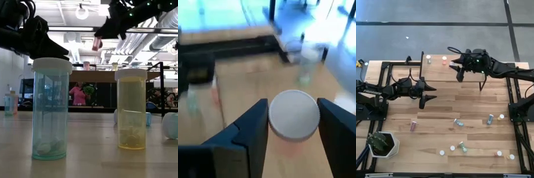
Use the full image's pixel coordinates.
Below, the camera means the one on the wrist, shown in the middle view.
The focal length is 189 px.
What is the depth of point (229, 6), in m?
2.917
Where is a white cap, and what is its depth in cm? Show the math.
Position in the image: (293, 113)
Edge pixels: (293, 89), (293, 141)
Size in pixels = 141 - 89 = 52 px
Real size ≈ 2.7 cm
Distance from the camera = focal length · real size / size in pixels = 189 · 2.7 / 52 = 9.8 cm
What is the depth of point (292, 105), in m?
0.101
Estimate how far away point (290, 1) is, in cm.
324.7
